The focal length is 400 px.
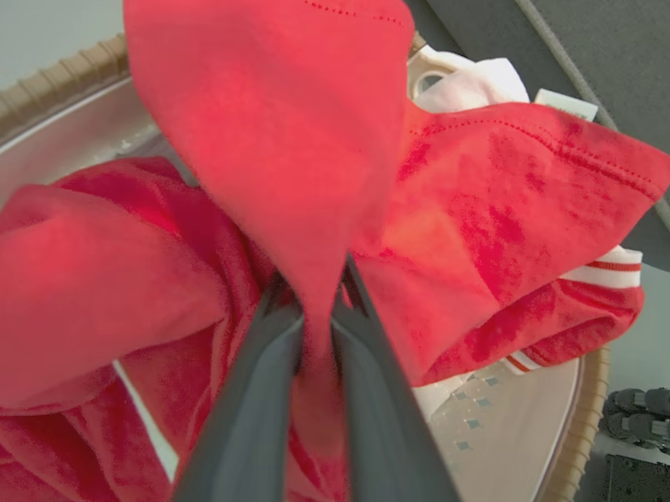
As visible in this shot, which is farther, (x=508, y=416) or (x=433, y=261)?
(x=508, y=416)

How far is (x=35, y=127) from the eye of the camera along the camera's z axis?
12.1cm

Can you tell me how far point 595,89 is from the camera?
26.5 centimetres

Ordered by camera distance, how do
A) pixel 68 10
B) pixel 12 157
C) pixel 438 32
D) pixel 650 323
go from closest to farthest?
pixel 12 157 < pixel 68 10 < pixel 438 32 < pixel 650 323

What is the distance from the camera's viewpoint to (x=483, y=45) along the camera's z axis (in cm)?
30.6

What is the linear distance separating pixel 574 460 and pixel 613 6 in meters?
0.256

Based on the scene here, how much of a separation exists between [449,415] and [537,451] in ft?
0.167

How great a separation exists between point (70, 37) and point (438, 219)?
0.238 meters

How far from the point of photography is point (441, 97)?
0.511 feet

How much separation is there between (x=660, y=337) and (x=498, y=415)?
477 millimetres

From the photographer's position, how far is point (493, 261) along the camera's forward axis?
13.7cm

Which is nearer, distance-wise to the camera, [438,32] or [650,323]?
[438,32]

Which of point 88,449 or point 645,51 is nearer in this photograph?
point 88,449

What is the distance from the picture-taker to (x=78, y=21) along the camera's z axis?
221 millimetres

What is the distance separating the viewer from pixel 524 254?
5.36 inches

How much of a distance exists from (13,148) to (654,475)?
574mm

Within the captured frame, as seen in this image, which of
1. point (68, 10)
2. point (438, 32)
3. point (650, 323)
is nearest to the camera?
point (68, 10)

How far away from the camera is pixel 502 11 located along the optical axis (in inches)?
10.86

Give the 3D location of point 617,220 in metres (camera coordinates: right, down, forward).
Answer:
(0.091, -0.010, 0.133)

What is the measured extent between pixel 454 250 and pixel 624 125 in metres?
0.216

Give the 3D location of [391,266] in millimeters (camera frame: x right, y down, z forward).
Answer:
(17, 4, 122)

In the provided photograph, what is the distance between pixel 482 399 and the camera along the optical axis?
25.8 centimetres

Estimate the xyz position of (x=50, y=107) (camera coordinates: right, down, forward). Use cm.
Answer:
(-9.2, -4.7, 12.0)
